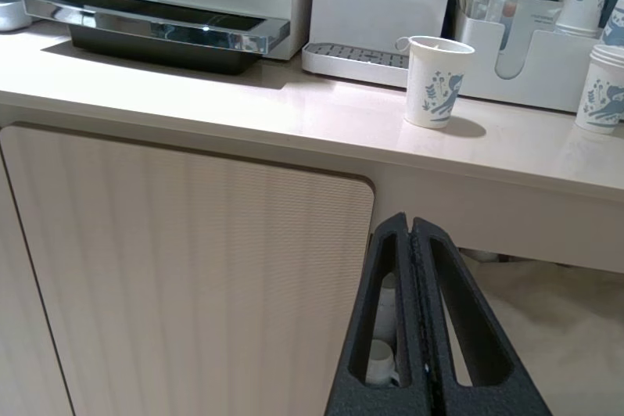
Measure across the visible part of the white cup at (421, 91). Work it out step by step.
Real span ≈ 10.4 cm
Opposite edges: (412, 123), (438, 37)
Span in pixels = √((438 − 412)² + (123 − 37)²) = 90 px
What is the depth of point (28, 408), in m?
0.78
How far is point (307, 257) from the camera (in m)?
0.59
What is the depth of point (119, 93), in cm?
55.1
